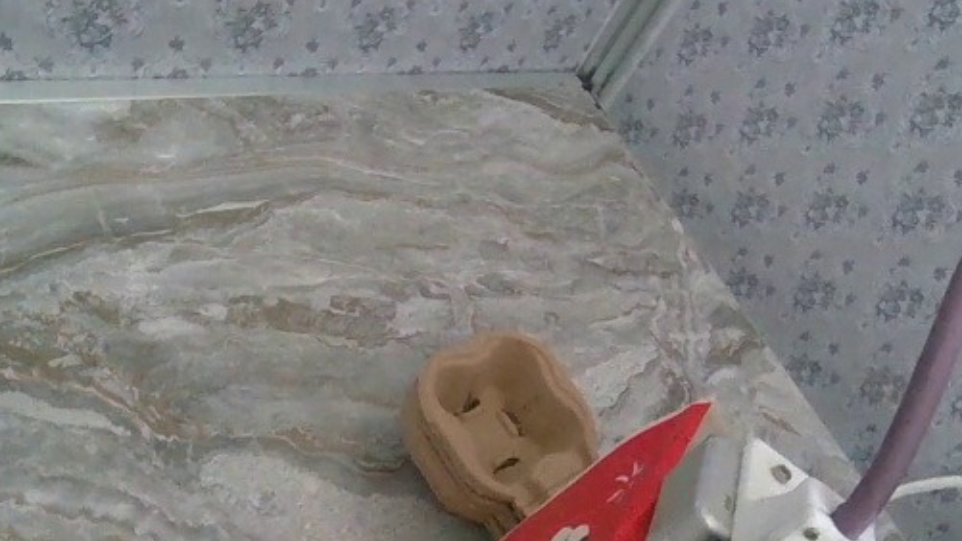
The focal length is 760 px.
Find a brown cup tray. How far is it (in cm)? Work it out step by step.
Position in the image: (498, 428)
Endpoints: (425, 477), (565, 372)
Apparent size = sqrt((565 - 425)^2 + (477 - 372)^2) = 175 px
Actual size: about 11.3 cm
Distance = focal length * actual size / apparent size = 760 * 11.3 / 175 = 49.1 cm
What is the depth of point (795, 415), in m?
0.72
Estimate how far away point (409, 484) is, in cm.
49.7
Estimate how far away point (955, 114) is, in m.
0.65
